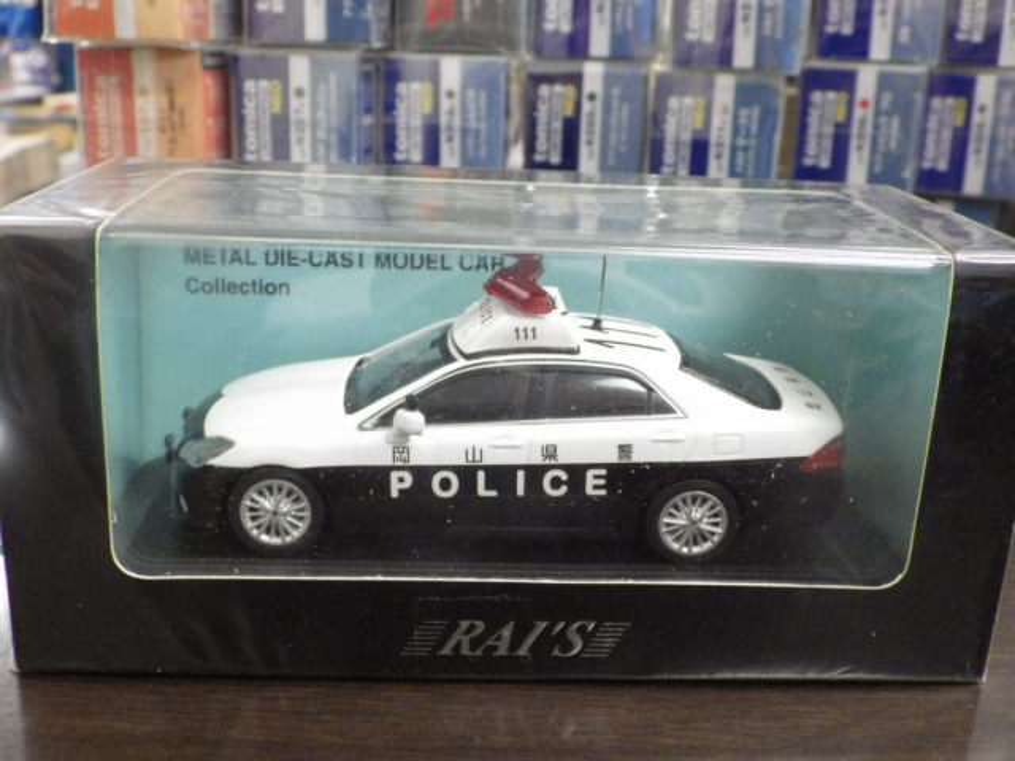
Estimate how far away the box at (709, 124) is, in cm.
45.2
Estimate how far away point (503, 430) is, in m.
0.182
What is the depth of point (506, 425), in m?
0.182
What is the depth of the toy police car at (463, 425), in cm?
20.5
